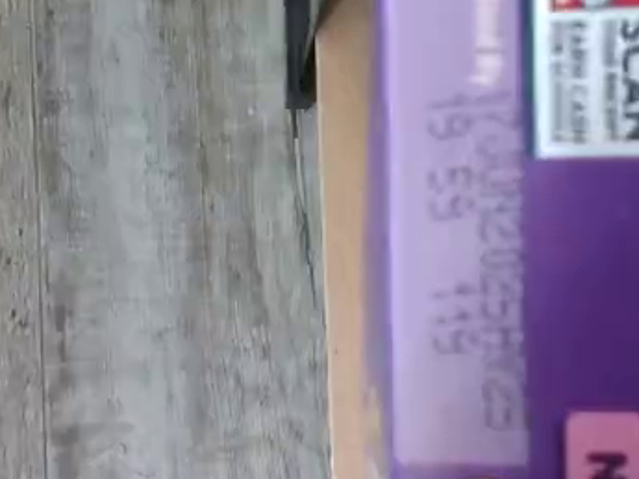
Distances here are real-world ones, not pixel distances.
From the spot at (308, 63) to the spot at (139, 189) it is 0.08 meters.
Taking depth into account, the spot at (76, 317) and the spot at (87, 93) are 0.08 meters apart.
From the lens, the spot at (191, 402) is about 0.37 meters away.
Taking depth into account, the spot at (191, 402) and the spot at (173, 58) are 0.12 meters apart.
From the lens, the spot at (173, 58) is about 0.38 meters away.
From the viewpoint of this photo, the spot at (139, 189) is 0.37 meters away.
